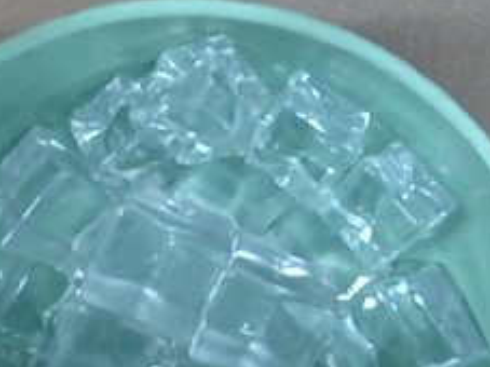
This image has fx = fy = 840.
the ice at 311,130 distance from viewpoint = 0.162 metres
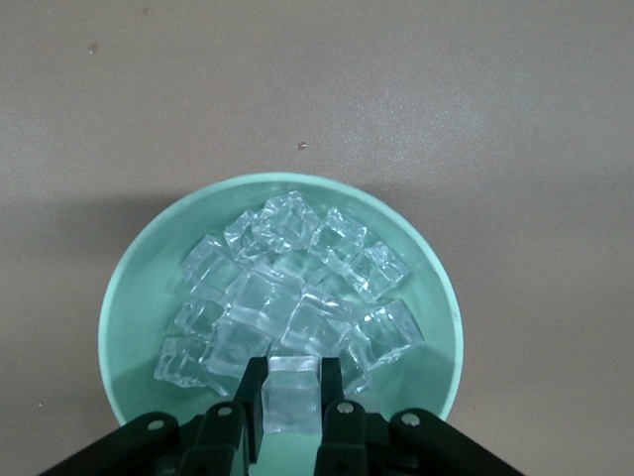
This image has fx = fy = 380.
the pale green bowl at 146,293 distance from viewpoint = 0.153 metres
